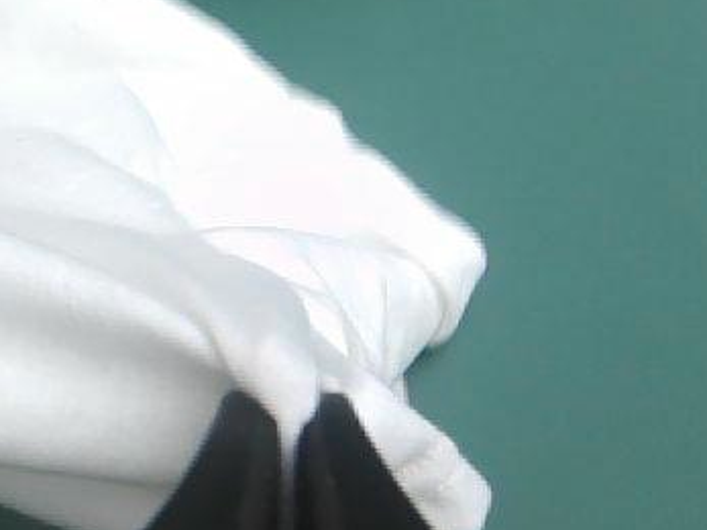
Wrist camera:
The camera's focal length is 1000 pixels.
The estimated distance from the surface at (477, 168) to the surface at (657, 288) is three inches.
Measured from the camera, the surface at (657, 288) is fourteen inches away.
In the real scene, the surface at (593, 37) and the surface at (673, 382) are separated by five inches, point to point.
The distance between the camera and the surface at (624, 355) comes out to thirteen inches.
The estimated depth of the surface at (500, 215) from the camera is fourteen inches.
Seen from the camera, the surface at (508, 406) lies at a depth of thirteen inches.
The direct distance between the surface at (500, 215) and the surface at (508, 406) works out to three inches.
